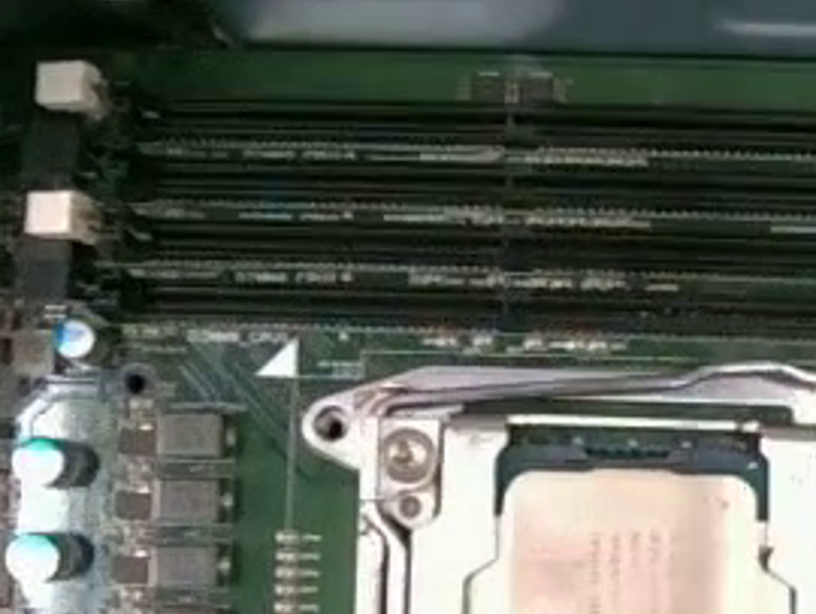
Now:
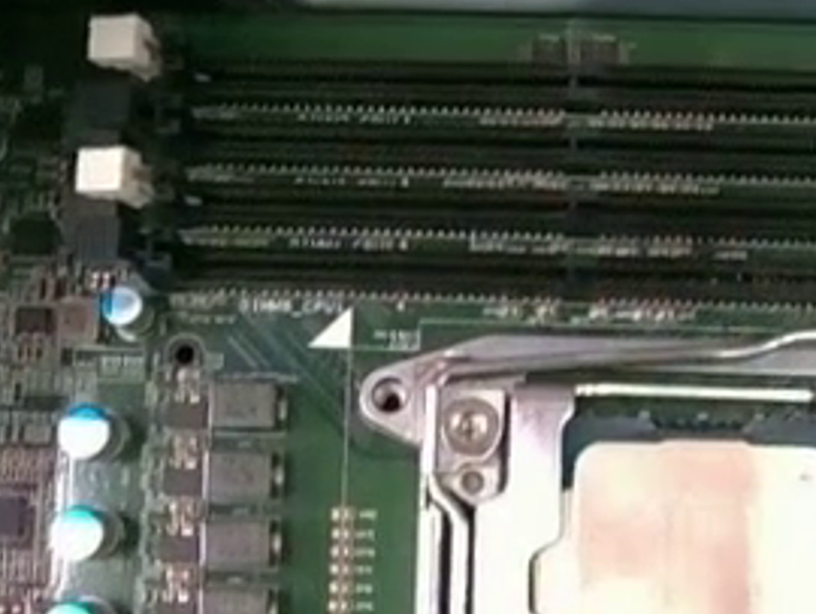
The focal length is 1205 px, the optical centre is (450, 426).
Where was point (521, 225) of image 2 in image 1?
[458, 259]
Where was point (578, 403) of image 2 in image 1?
[512, 432]
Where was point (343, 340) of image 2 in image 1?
[288, 369]
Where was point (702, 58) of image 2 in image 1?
[636, 94]
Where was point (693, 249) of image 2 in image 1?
[625, 282]
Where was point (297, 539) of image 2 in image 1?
[245, 561]
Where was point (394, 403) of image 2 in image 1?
[336, 431]
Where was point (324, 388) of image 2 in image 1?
[271, 416]
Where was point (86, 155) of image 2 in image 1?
[35, 198]
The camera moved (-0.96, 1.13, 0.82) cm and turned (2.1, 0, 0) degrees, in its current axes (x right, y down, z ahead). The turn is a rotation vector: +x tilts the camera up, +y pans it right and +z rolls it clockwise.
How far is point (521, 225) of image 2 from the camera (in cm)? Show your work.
In image 1: (458, 259)
Lens distortion: small
Without the rotation = (458, 259) rotated by (-2.1, 0, 0) degrees = (458, 304)
Shift in y = 304 - 225 = 79 px
Pixels from centre = 304 - 426 = -122 px
Depth = (focal length * move down - pixels from centre * move ahead) / shift = (1205 * 1.13 - (-122) * 0.82) / 79 = (1361.65 - (-100.04)) / 79 = 1461.69 / 79 = 18.5 cm
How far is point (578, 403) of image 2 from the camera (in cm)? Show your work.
In image 1: (512, 432)
Lens distortion: small
Without the rotation = (512, 432) rotated by (-2.1, 0, 0) degrees = (512, 476)
Shift in y = 476 - 403 = 73 px
Pixels from centre = 476 - 426 = 50 px
Depth = (focal length * move down - pixels from centre * move ahead) / shift = (1205 * 1.13 - 50 * 0.82) / 73 = (1361.65 - 41) / 73 = 1320.65 / 73 = 18.1 cm
